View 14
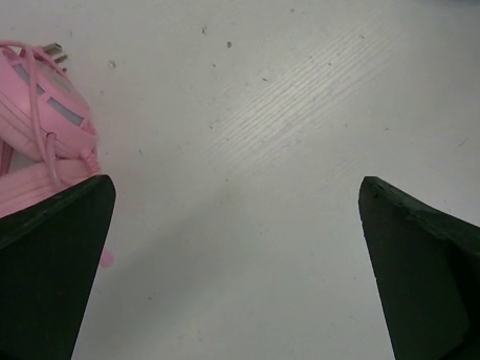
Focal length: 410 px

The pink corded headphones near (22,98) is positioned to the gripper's left.
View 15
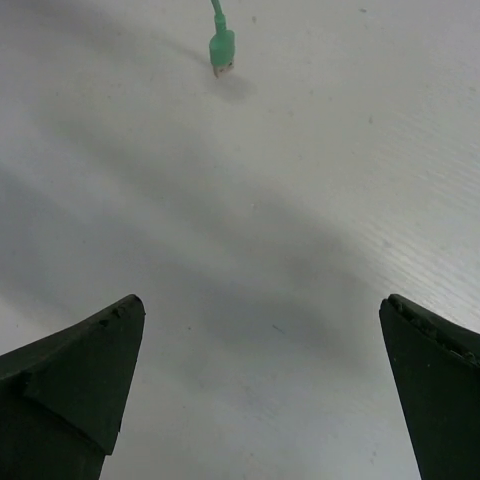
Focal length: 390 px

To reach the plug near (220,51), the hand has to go left.
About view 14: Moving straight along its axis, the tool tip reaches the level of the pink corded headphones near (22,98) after 10.5 cm.
